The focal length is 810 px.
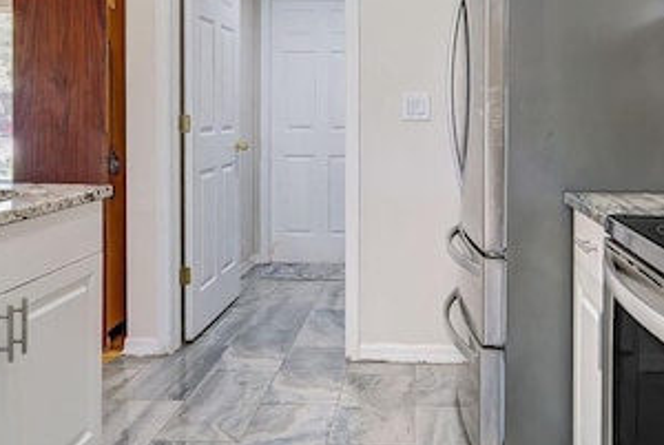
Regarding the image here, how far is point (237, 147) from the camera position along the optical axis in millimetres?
4692

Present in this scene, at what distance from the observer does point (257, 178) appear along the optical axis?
19.3 feet

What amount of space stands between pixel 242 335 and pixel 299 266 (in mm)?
1957

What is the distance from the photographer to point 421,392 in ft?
10.2

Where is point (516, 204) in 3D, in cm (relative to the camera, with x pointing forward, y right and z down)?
(227, 51, -5)

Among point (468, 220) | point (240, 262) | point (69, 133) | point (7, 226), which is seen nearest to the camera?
point (7, 226)

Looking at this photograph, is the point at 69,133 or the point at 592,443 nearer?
the point at 592,443

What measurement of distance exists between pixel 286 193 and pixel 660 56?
160 inches

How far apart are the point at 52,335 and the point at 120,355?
1.69m

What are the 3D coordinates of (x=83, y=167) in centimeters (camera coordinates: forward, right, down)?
(354, -111, -25)

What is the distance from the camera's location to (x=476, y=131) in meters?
2.39

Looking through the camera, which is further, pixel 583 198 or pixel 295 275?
pixel 295 275

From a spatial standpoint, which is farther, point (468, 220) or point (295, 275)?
point (295, 275)

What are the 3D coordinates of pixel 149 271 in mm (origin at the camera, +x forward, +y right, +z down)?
(3544, -809, 213)

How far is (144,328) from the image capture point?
357cm

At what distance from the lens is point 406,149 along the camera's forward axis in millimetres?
3460

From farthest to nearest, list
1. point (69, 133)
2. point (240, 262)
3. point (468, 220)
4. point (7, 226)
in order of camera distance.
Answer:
point (240, 262) > point (69, 133) > point (468, 220) > point (7, 226)

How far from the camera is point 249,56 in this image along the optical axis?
5.62 m

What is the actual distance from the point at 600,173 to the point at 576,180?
69 millimetres

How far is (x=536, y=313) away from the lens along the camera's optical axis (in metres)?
2.31

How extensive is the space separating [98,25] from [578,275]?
2.36 metres

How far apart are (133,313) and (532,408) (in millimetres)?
1904

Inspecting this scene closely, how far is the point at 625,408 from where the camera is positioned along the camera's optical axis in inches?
62.0
